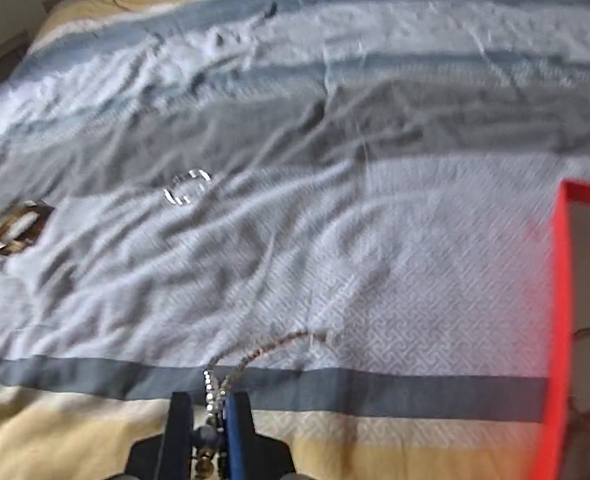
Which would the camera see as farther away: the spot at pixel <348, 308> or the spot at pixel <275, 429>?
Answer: the spot at pixel <348, 308>
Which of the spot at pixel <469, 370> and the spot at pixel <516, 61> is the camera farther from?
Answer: the spot at pixel <516, 61>
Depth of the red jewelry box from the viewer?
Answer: roughly 16.9 cm
